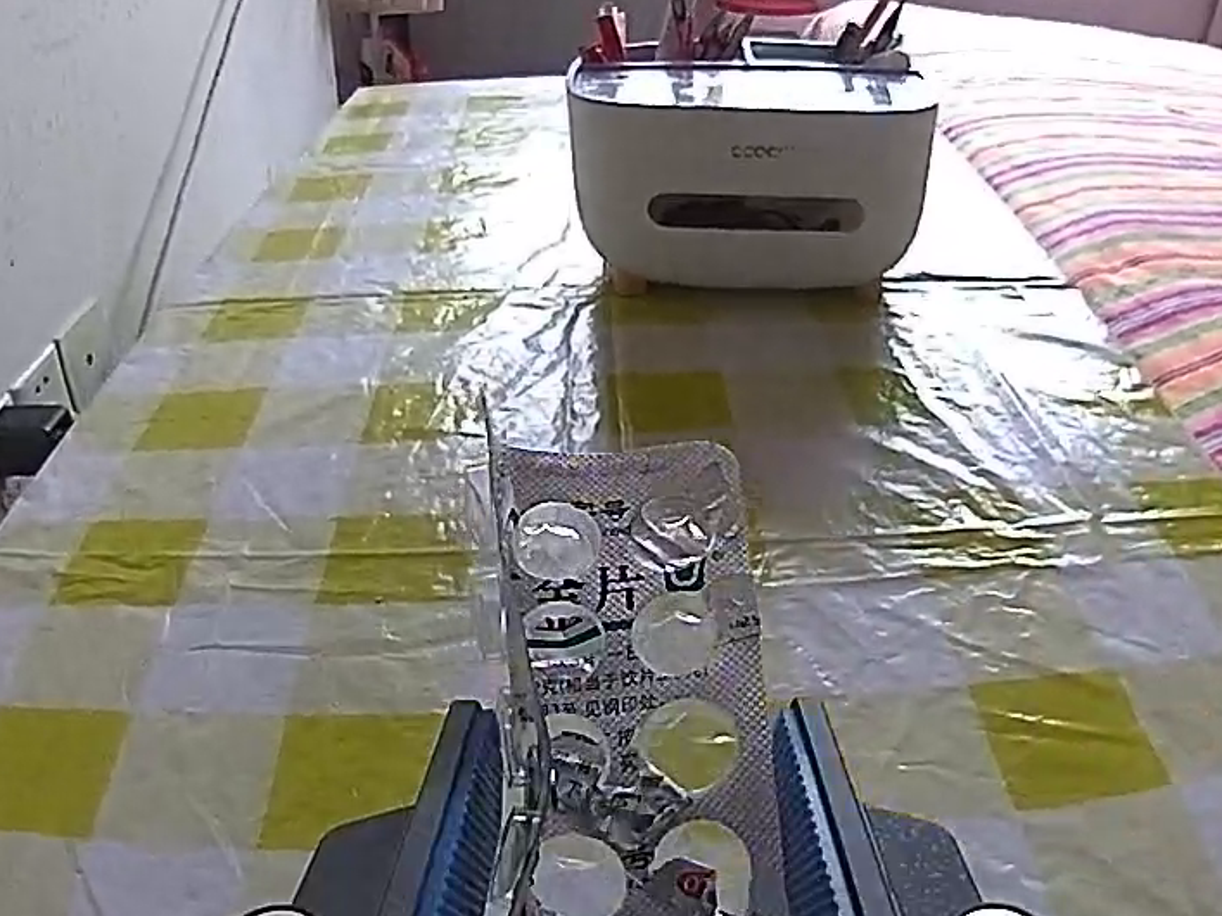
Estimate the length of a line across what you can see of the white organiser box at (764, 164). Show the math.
Actual span ≈ 19.3 cm
Edges: (570, 153), (929, 175)
Span in pixels = √((929 − 570)² + (175 − 153)²) = 360 px
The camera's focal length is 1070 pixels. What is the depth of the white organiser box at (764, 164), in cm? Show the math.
Depth = focal length × actual span ÷ span in pixels = 1070 × 19.3 ÷ 360 = 57.4 cm
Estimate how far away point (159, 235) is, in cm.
101.5
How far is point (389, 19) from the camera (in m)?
1.90
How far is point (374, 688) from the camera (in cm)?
34.4
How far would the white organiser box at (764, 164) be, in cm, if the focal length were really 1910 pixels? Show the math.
Depth = focal length × actual span ÷ span in pixels = 1910 × 19.3 ÷ 360 = 102.4 cm
